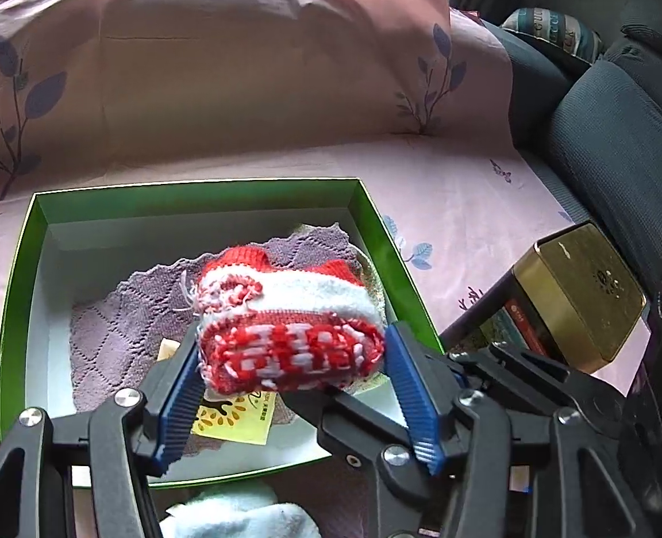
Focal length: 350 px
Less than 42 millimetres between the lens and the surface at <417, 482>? No
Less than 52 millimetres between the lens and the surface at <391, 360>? No
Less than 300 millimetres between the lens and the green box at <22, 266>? Yes
